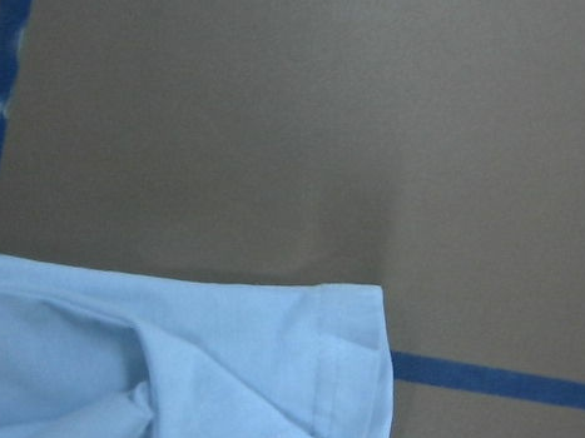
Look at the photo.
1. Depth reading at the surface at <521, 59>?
Approx. 21.4 cm.
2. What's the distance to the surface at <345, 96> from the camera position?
Approx. 20.1 cm.
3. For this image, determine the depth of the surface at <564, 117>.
Approx. 21.7 cm.
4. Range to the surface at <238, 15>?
Approx. 19.5 cm.
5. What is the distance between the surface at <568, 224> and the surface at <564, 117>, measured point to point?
Approx. 4.0 cm.
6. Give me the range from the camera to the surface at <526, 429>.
Approx. 21.5 cm.
